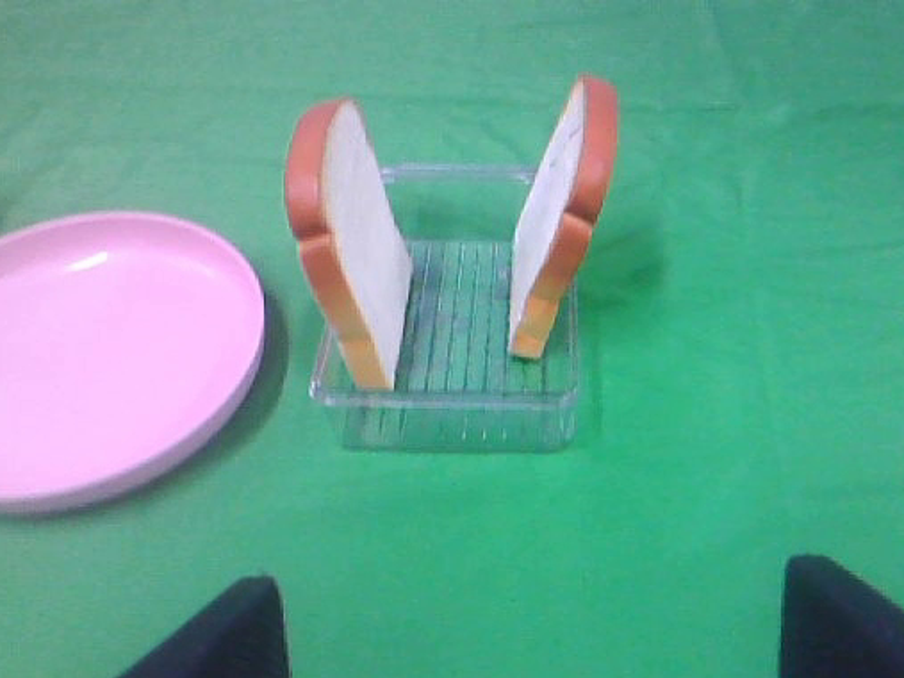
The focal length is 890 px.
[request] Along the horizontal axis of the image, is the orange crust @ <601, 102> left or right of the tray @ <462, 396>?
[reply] Right.
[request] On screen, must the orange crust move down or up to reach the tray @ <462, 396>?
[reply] Down.
